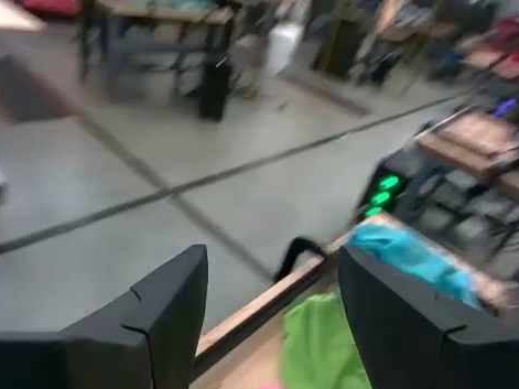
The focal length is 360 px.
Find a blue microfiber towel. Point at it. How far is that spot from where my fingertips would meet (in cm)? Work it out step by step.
Where the fingertips would meet: pixel (277, 263), depth: about 11.0 cm
Blue microfiber towel: pixel (392, 244), depth: about 58.4 cm
Ahead = object depth - fingertip depth = 58.4 - 11.0 = 47.4 cm
Right of the fingertips: about 23.3 cm
Down from the fingertips: about 5.1 cm
Total distance = sqrt(ahead^2 + right^2 + down^2) = sqrt(47.4^2 + 23.3^2 + 5.1^2) = 53.1 cm
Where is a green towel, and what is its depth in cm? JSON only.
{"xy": [322, 364], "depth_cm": 51.8}
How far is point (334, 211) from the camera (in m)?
2.608
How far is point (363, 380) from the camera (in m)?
0.517
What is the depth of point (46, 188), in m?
2.121
